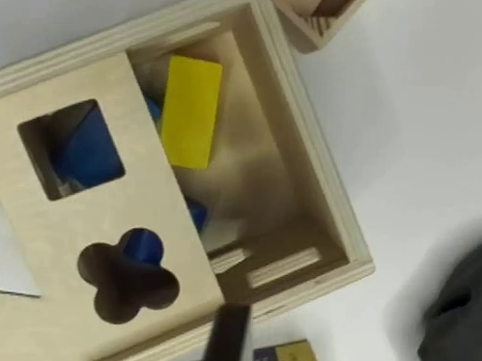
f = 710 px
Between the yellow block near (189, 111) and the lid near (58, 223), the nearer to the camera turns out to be the lid.
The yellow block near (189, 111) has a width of 1.2 inches.
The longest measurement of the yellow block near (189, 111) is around 2.4 inches.
